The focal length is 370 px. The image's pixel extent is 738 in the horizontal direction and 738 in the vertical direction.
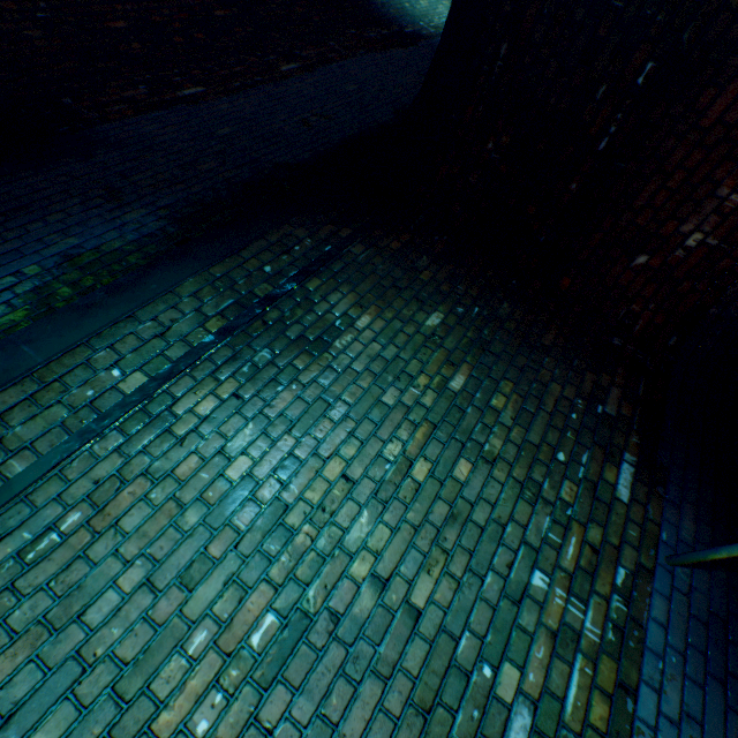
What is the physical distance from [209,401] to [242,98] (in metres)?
3.75

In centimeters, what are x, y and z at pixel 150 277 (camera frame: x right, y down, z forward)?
(-140, -59, 237)

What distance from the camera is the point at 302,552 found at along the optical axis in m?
1.66

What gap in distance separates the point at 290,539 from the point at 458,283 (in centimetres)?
220

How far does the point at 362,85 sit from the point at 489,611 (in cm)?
584

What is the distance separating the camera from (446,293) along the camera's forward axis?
2.84m

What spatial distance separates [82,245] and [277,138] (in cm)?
217

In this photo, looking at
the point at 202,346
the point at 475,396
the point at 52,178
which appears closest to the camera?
the point at 202,346

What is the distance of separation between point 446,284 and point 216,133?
106 inches

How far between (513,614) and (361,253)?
8.17 feet

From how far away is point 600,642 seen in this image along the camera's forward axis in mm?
1676

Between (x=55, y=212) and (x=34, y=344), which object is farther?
(x=55, y=212)

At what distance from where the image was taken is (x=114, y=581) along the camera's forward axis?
1.48m

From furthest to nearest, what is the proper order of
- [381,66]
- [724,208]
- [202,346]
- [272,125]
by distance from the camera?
[381,66] → [272,125] → [724,208] → [202,346]

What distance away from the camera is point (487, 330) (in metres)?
2.69

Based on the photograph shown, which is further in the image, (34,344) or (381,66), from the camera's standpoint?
(381,66)

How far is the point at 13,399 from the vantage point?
181 centimetres

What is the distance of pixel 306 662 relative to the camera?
4.75 feet

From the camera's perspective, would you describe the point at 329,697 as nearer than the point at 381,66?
Yes

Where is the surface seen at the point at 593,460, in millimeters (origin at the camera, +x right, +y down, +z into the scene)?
(1350, 552, 2221)

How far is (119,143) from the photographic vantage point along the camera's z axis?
3.14 meters

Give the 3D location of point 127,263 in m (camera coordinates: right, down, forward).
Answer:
(-1.59, -0.70, 2.43)

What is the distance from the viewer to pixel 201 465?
1.79m
